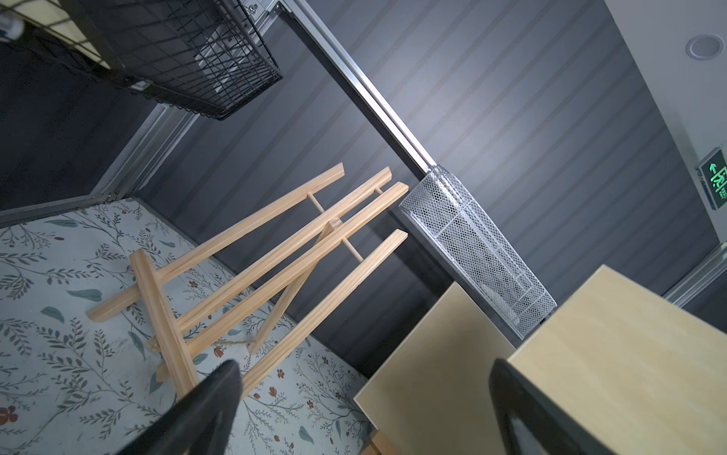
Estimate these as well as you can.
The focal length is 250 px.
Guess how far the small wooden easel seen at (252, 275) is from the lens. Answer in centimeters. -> about 30.6 centimeters
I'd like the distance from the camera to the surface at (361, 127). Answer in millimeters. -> about 540 millimeters
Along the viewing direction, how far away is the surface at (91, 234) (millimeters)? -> about 370 millimeters
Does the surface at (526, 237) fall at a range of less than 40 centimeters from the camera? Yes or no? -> no
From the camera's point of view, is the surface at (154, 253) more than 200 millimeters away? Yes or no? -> yes
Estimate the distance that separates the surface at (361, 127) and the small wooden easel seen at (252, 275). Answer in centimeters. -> about 36.7 centimeters
